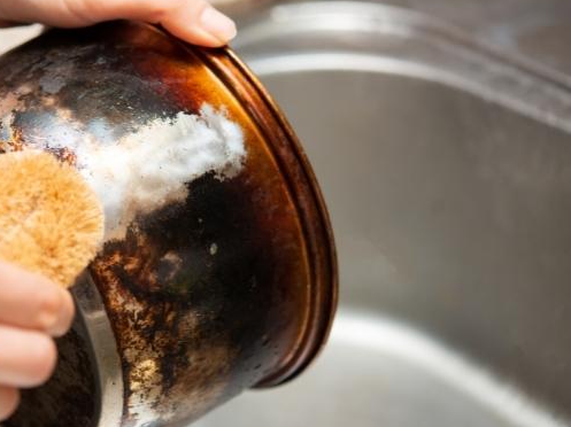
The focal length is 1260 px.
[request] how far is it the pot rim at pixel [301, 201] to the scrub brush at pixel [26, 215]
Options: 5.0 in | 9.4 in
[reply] 5.0 in
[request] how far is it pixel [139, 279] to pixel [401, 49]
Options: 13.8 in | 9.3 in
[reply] 13.8 in
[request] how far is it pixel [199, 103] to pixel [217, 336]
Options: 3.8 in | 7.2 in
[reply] 3.8 in
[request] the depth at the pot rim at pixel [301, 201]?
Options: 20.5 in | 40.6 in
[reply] 20.5 in
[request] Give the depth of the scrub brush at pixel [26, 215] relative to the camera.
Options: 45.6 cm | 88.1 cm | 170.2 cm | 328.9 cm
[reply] 45.6 cm
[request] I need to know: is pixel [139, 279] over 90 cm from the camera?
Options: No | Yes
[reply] No
